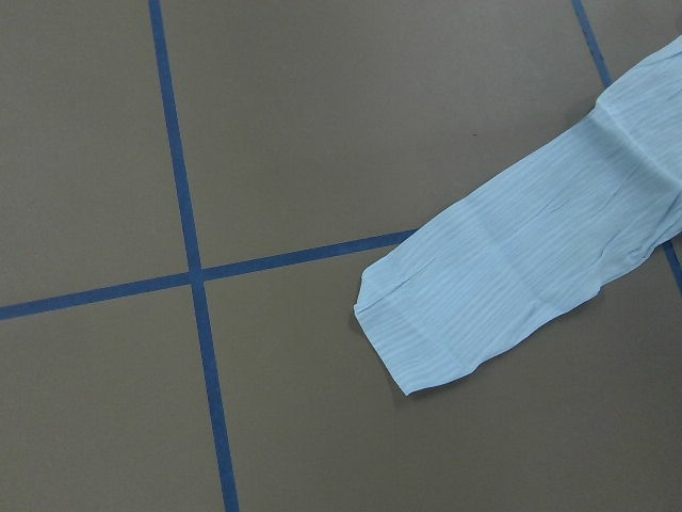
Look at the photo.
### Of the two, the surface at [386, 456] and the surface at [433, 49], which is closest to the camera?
The surface at [386, 456] is nearer the lens.

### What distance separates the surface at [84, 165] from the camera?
40.6 centimetres or so.

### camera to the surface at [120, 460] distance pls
Estimated at 35.8 centimetres.

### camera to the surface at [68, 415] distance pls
About 36.2 centimetres from the camera.

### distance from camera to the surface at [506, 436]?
That's 38.6 centimetres.

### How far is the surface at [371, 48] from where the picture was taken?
It's about 45.6 centimetres away.

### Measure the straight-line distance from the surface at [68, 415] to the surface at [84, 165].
Around 19.6 centimetres, point to point.

